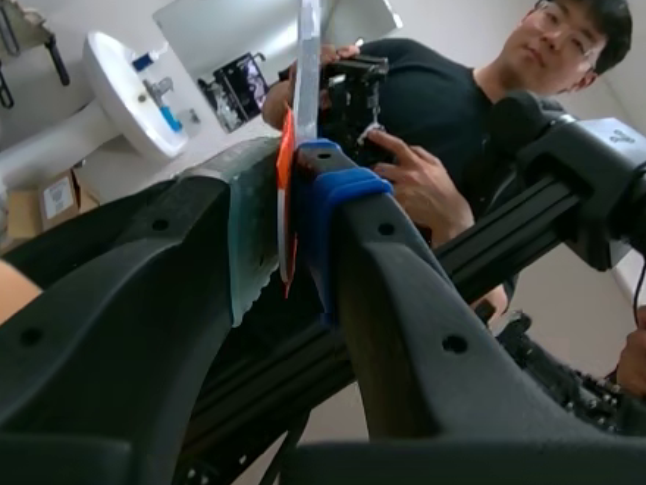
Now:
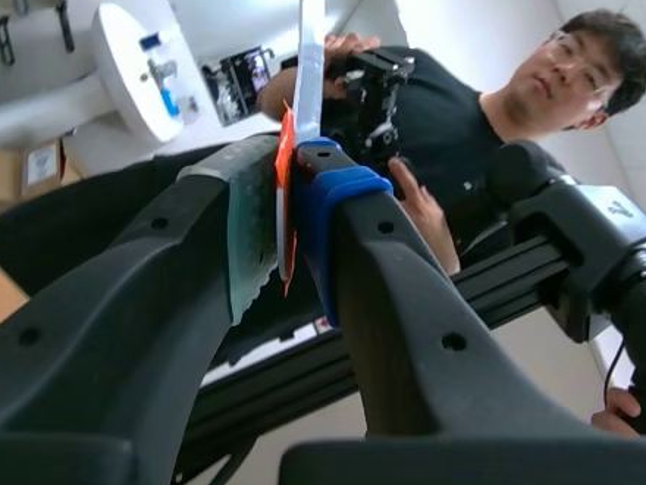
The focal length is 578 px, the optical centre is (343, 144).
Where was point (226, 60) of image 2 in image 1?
[219, 71]
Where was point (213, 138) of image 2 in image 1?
[218, 146]
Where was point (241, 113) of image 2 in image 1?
[242, 120]
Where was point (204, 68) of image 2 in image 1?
[199, 81]
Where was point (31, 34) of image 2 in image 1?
[26, 74]
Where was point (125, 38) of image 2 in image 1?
[117, 63]
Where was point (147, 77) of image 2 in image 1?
[145, 97]
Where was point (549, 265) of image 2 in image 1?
[561, 201]
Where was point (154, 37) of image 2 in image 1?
[146, 57]
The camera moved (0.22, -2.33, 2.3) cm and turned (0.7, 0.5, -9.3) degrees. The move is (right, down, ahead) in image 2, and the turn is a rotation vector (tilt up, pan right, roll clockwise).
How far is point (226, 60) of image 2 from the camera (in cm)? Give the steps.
Match in image 1: (219, 71)
Lens distortion: small
Corrected for the turn = (219, 71) rotated by (-0.7, -0.5, 9.3) degrees = (227, 59)
Disparity in x = 227 − 226 = 1 px, too small to triangulate
Depth ≈ 263.9 cm
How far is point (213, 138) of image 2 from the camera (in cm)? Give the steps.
Match in image 1: (218, 146)
Lens distortion: small
Corrected for the turn = (218, 146) rotated by (-0.7, -0.5, 9.3) degrees = (213, 132)
Disparity in y = 132 − 138 = -6 px, too small to triangulate
Depth ≈ 244.8 cm
